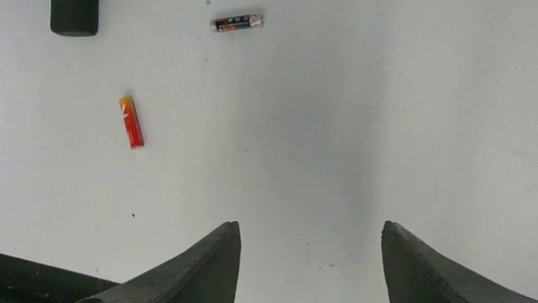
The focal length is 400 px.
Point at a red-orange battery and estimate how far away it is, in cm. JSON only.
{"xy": [132, 122], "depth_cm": 33.3}
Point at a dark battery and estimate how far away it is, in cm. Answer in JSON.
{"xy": [237, 23], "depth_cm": 31.1}
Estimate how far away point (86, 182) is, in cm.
35.1
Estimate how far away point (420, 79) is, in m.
0.29
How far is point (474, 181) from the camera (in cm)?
29.0
